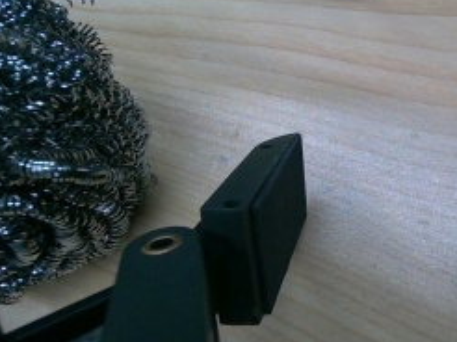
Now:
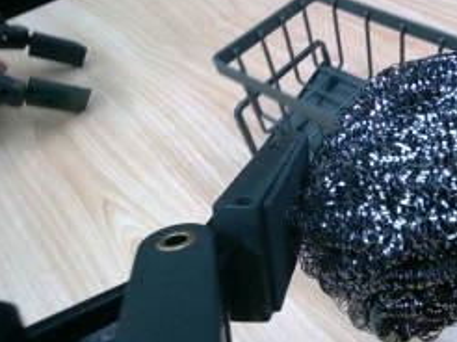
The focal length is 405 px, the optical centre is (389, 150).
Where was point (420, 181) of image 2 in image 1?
moved
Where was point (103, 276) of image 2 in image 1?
out of view
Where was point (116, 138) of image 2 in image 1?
out of view
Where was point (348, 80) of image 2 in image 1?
out of view
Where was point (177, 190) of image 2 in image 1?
out of view
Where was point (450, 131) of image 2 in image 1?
moved
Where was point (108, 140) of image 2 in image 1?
out of view
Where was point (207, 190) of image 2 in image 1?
out of view
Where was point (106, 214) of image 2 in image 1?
out of view
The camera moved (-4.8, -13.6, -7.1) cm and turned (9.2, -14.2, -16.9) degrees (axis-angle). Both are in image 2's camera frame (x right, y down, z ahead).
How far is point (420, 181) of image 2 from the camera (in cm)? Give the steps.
Same point in image 1: it moved, so can't triangulate
Estimated depth ≈ 6.5 cm
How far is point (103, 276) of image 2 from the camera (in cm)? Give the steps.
Same point in image 1: out of view, so can't triangulate
Estimated depth ≈ 25.7 cm
